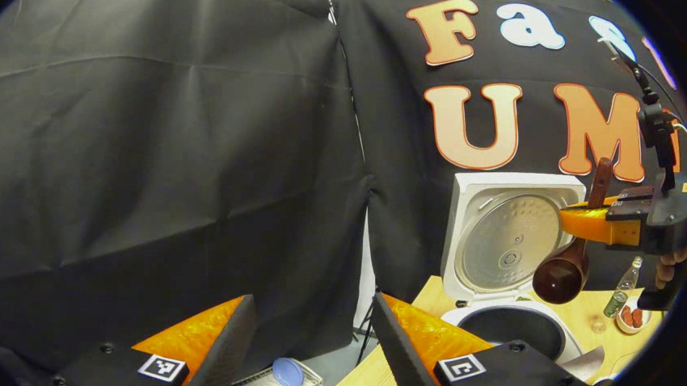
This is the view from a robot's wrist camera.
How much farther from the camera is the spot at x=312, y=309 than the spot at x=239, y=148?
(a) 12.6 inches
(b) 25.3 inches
a
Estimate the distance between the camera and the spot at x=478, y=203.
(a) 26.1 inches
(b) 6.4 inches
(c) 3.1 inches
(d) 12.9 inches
d
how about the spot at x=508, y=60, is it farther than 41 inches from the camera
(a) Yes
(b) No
b
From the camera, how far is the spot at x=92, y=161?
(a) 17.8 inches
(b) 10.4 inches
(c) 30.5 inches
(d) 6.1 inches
b
